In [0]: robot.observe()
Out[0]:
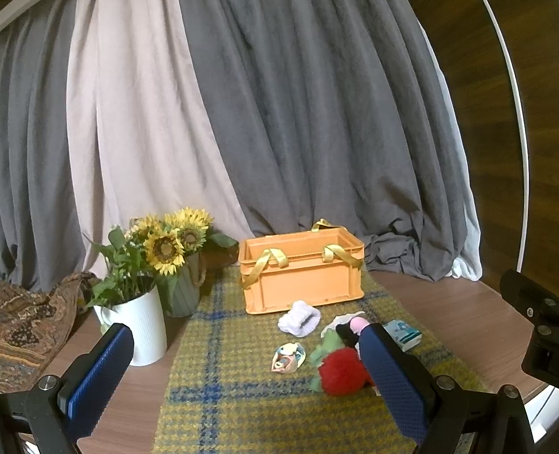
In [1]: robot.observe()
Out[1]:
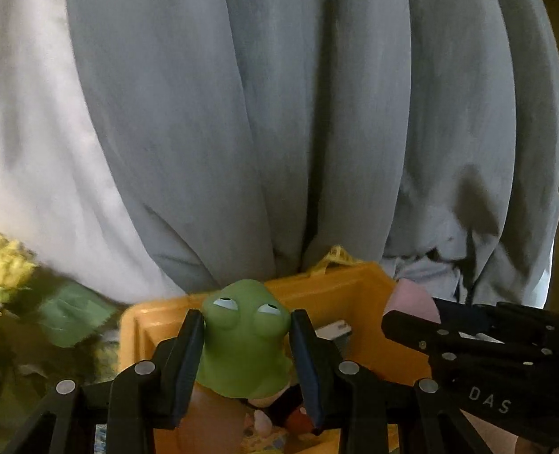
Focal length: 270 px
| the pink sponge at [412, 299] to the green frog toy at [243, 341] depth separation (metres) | 0.053 |
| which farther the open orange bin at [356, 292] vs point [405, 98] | open orange bin at [356, 292] |
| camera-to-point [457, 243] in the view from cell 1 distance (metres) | 0.402 |
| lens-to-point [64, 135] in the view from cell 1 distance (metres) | 0.203 |
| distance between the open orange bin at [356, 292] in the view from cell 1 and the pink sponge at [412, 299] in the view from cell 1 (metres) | 0.177 |
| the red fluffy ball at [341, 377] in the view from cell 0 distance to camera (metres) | 0.338 |
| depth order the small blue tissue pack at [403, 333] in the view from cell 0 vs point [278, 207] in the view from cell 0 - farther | point [278, 207] in the view from cell 0 |
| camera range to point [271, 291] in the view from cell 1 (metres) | 0.277 |
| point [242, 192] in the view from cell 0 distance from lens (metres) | 0.780 |
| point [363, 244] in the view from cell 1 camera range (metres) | 0.321 |
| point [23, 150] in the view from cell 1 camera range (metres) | 0.155 |
